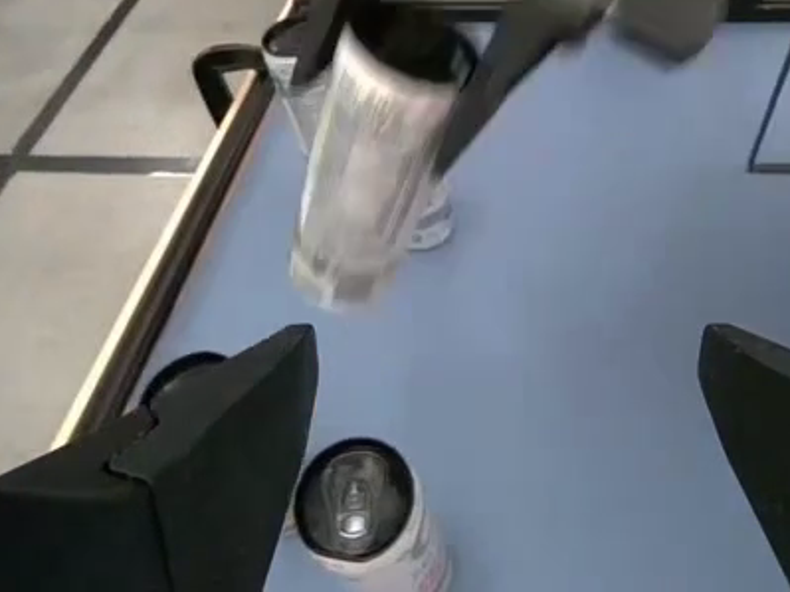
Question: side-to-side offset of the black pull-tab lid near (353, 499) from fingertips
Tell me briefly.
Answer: 5.8 cm left, roughly.

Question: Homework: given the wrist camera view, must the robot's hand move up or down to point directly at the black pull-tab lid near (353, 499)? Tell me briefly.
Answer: In the picture, down.

